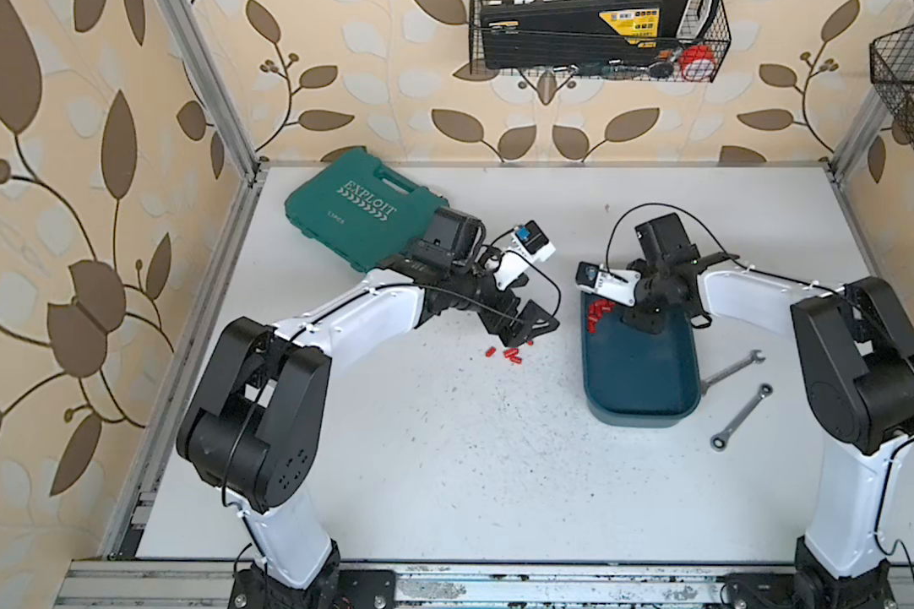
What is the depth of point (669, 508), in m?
0.85
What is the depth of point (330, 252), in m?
1.07
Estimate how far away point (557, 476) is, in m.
0.86
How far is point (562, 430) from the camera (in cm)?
89.9
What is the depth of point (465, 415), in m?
0.92
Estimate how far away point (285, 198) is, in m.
1.11
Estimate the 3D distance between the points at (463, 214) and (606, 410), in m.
0.34
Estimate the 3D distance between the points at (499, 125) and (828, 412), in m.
0.80
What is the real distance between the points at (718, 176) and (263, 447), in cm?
100.4
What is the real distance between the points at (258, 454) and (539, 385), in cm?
52.7
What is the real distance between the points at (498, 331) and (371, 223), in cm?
38.3
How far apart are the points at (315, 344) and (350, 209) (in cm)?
61.0
